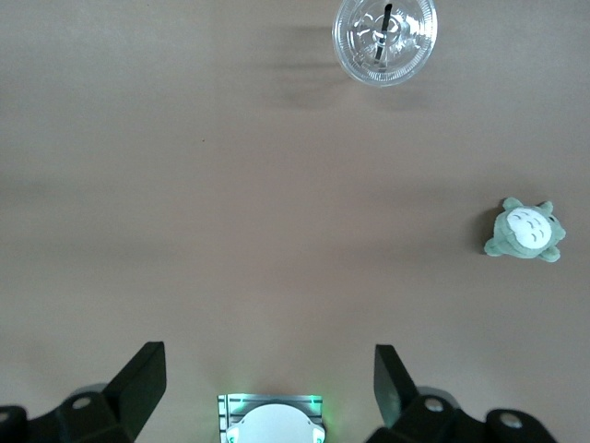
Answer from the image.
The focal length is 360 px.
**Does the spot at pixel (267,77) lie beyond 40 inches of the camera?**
No

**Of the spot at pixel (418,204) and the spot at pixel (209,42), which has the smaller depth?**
The spot at pixel (209,42)

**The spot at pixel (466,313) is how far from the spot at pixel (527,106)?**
Approximately 13.5 inches

